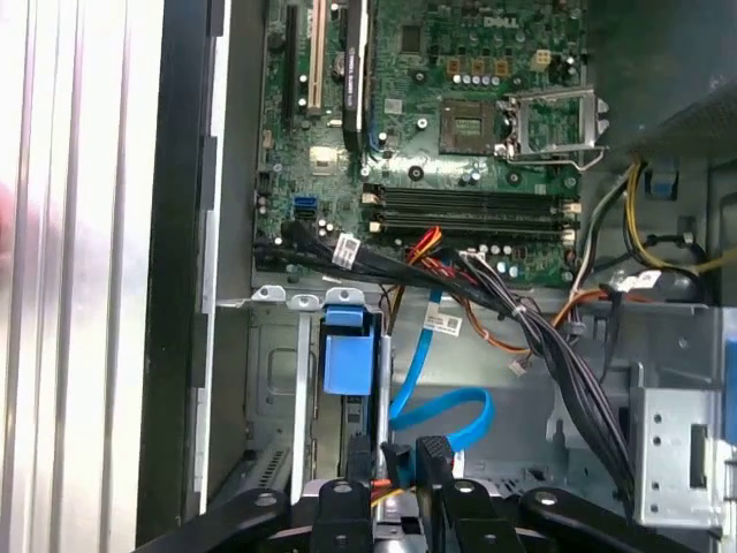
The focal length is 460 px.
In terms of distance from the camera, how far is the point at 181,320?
189mm

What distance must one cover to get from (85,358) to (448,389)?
0.291m

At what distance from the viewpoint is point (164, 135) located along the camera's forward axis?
0.190 metres

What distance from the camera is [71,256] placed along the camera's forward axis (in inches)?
14.43

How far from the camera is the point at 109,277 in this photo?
0.366m

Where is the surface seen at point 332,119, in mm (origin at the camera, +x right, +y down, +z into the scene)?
(-26, -125, 350)

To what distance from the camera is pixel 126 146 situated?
1.207ft

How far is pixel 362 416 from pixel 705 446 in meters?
0.153

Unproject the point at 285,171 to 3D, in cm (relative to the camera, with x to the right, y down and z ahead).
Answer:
(-6.2, -8.4, 34.8)

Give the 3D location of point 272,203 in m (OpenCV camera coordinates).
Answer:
(-0.071, -0.059, 0.348)

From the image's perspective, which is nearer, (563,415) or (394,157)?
(563,415)

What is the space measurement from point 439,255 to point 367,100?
0.109 metres

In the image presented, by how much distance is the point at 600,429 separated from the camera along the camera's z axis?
0.237m

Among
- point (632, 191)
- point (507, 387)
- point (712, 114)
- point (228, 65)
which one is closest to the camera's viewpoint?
point (228, 65)

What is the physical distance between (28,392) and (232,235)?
0.827ft

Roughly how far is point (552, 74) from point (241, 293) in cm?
28.4

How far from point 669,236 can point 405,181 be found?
21.3 cm

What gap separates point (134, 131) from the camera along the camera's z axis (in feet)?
1.208

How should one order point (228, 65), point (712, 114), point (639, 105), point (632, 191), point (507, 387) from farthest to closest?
point (507, 387) > point (632, 191) > point (639, 105) > point (712, 114) > point (228, 65)

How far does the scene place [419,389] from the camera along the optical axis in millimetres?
361

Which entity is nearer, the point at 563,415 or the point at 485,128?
the point at 563,415

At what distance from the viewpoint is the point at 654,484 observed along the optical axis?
0.203m

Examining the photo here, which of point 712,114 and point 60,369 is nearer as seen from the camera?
point 712,114
